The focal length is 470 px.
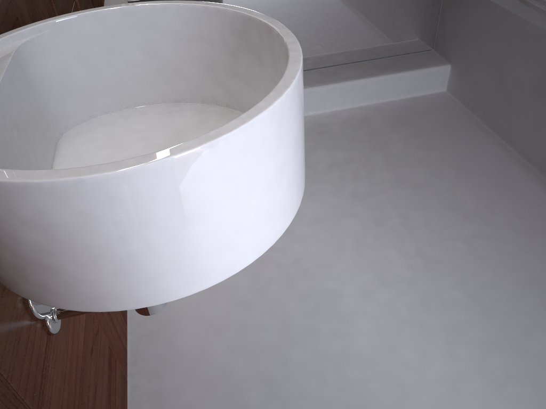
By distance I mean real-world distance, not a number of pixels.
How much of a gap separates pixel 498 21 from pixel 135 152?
160cm

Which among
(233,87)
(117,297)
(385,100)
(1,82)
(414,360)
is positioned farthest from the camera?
(385,100)

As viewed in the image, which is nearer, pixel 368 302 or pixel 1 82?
pixel 1 82

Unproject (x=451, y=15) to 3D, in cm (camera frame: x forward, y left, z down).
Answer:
(202, -76, -81)

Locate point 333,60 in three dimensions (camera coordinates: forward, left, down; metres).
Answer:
(2.13, -0.27, -0.65)

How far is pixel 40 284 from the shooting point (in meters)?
0.45

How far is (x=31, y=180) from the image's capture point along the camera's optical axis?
14.2 inches

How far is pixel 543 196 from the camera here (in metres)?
1.59

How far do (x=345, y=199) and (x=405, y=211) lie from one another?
206 millimetres

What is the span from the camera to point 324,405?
3.60ft

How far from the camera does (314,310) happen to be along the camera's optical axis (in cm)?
130

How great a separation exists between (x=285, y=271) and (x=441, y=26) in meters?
1.41

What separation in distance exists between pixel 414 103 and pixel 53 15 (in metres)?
1.51

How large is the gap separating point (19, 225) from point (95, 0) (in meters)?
1.62

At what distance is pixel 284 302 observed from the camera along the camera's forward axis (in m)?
1.33

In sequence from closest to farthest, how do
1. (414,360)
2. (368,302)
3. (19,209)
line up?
(19,209) < (414,360) < (368,302)

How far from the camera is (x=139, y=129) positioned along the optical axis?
0.71m

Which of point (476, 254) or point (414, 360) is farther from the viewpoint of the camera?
point (476, 254)

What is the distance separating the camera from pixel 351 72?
6.88ft

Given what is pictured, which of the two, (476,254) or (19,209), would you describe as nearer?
(19,209)

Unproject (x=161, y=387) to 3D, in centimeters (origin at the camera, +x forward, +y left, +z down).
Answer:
(116, 27, 45)

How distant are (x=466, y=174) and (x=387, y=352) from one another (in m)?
0.82

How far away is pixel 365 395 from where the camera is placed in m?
1.11
